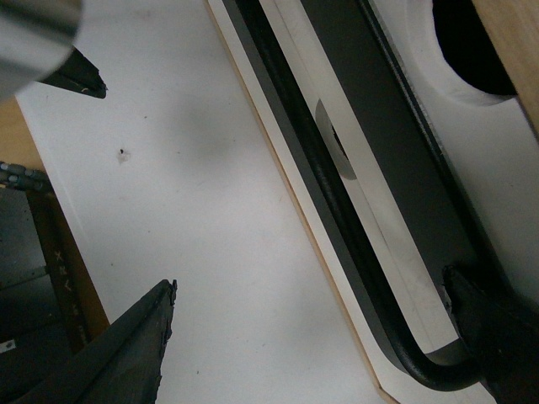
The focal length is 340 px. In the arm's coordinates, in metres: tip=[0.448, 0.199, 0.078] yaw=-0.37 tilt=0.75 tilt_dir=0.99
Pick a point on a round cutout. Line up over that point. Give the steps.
Round cutout: pixel (472, 50)
Spot straight below the gripper: (238, 277)
Offset right in the picture ≈ 0.032 m
Offset up in the picture ≈ 0.054 m
Picture right, in the arm's axes = (cos(yaw), sin(yaw)) = (cos(-0.37), sin(-0.37)) = (0.932, -0.362)
Picture up, in the arm's axes = (-sin(yaw), cos(yaw)) = (0.362, 0.932)
Move = offset right × picture right + offset up × picture up = 0.032 × (0.932, -0.362) + 0.054 × (0.362, 0.932) = (0.049, 0.039) m
Goal = tip + move = (0.448, 0.199) + (0.049, 0.039) = (0.497, 0.238) m
Distance to move = √(0.049² + 0.039²) = 0.063 m
Lined up to begin with (within 0.02 m)? 0.063 ≥ 0.02, so no
